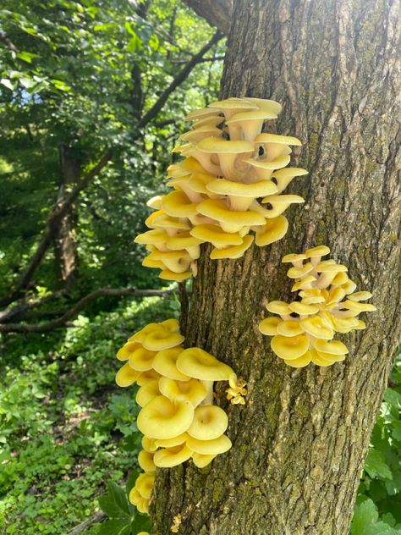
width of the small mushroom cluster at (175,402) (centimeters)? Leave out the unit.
10.2
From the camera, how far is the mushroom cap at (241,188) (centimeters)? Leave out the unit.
38.3
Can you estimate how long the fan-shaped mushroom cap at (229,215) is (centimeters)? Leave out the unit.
6.0
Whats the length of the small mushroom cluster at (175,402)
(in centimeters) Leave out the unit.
18.5
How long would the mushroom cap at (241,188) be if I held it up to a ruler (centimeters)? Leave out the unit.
6.0
